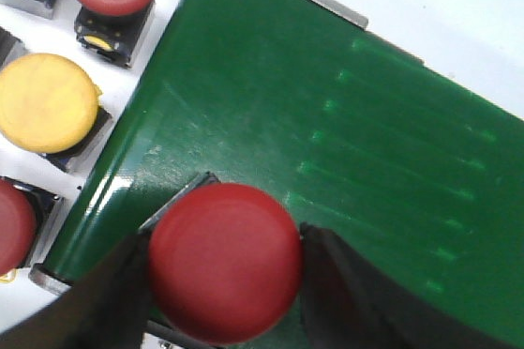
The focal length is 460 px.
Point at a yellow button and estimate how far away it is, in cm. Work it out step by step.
Pixel: (43, 96)
Endpoints: (7, 65), (80, 139)
Span in the image = √((80 − 7)² + (139 − 65)²) = 104 px
Actual span ≈ 3.8 cm
Depth = focal length × actual span / span in the image = 460 × 3.8 / 104 = 16.8 cm
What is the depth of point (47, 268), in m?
0.176
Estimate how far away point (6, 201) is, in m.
0.167
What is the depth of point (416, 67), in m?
0.211
